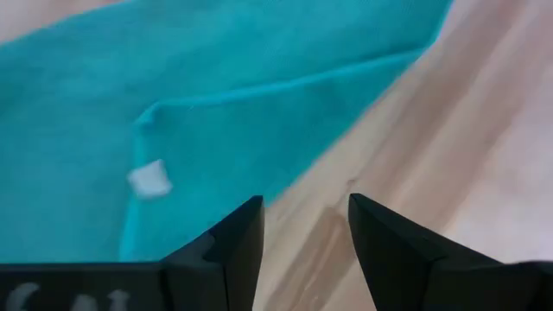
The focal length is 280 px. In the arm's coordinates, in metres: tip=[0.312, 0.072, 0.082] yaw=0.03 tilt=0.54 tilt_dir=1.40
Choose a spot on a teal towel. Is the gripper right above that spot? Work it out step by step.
Teal towel: at (174, 112)
Where the gripper would land: (279, 208)
Error right in the picture ≈ -0.075 m
Error up in the picture ≈ 0.067 m
Picture right, in the arm's axes = (cos(yaw), sin(yaw)) = (cos(0.03), sin(0.03)) = (1.000, 0.030)
Picture up, in the arm's axes = (-sin(yaw), cos(yaw)) = (-0.030, 1.000)
Move = error right · picture right + error up · picture up = -0.075 · (1.000, 0.030) + 0.067 · (-0.030, 1.000) = (-0.077, 0.065) m
Target = tip + move = (0.312, 0.072) + (-0.077, 0.065) = (0.235, 0.137) m
Length of the move = √((-0.077)² + 0.065²) = 0.101 m
Lined up (within 0.02 m)? 0.101 ≥ 0.02, so no
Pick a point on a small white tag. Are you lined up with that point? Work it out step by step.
Small white tag: at (149, 180)
Where the gripper would land: (279, 208)
Error right in the picture ≈ -0.088 m
Error up in the picture ≈ 0.020 m
Picture right, in the arm's axes = (cos(yaw), sin(yaw)) = (cos(0.03), sin(0.03)) = (1.000, 0.030)
Picture up, in the arm's axes = (-sin(yaw), cos(yaw)) = (-0.030, 1.000)
Move = error right · picture right + error up · picture up = -0.088 · (1.000, 0.030) + 0.020 · (-0.030, 1.000) = (-0.089, 0.017) m
Target = tip + move = (0.312, 0.072) + (-0.089, 0.017) = (0.223, 0.089) m
Length of the move = √((-0.089)² + 0.017²) = 0.091 m
Lined up (within 0.02 m)? 0.091 ≥ 0.02, so no
